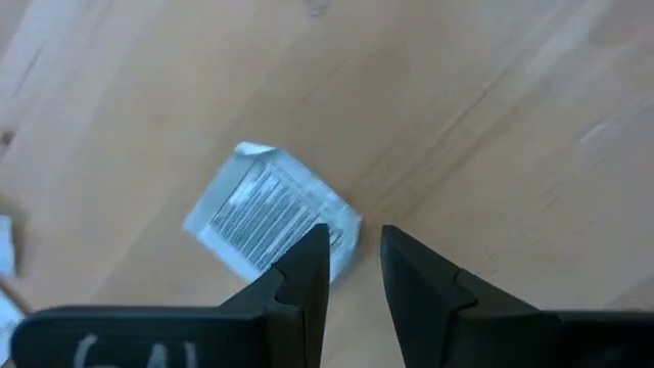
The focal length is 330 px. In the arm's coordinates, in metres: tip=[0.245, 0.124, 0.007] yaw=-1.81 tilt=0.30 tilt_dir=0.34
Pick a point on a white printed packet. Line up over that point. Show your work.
White printed packet: pixel (267, 199)
Where the gripper would land: (360, 241)
Gap right in the picture ≈ -0.032 m
Gap up in the picture ≈ 0.014 m
Picture right, in the arm's axes = (cos(yaw), sin(yaw)) = (cos(-1.81), sin(-1.81)) = (-0.237, -0.972)
Picture up, in the arm's axes = (-sin(yaw), cos(yaw)) = (0.972, -0.237)
Move = gap right × picture right + gap up × picture up = -0.032 × (-0.237, -0.972) + 0.014 × (0.972, -0.237) = (0.021, 0.028) m
Goal = tip + move = (0.245, 0.124) + (0.021, 0.028) = (0.266, 0.152) m
Length of the move = √(0.021² + 0.028²) = 0.035 m
Lined up before the move (within 0.02 m)? 0.035 ≥ 0.02, so no
